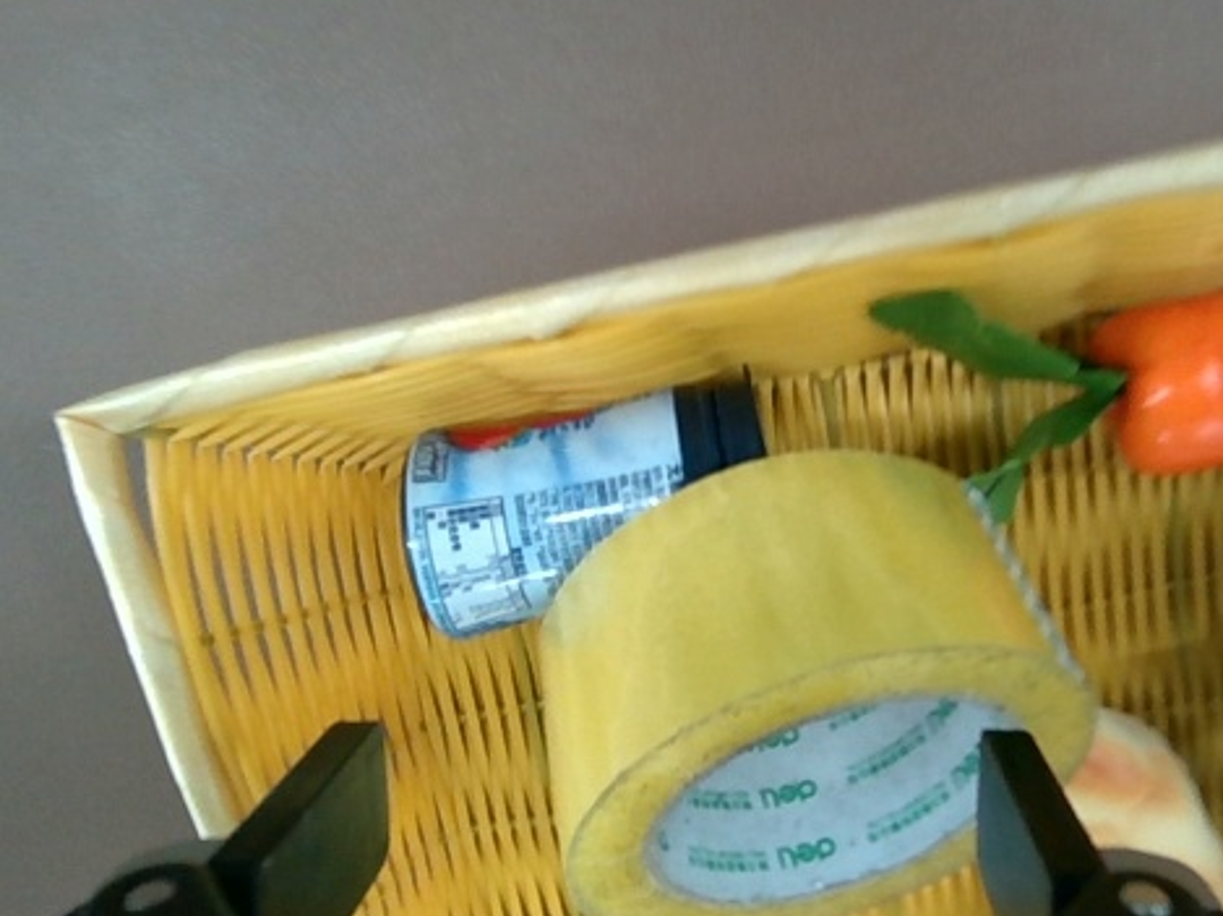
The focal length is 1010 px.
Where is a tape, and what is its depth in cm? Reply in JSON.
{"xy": [783, 656], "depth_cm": 17.2}
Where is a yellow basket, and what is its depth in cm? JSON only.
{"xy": [262, 591], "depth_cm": 21.4}
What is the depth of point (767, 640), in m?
0.175
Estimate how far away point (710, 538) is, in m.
0.192
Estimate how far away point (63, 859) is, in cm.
27.7
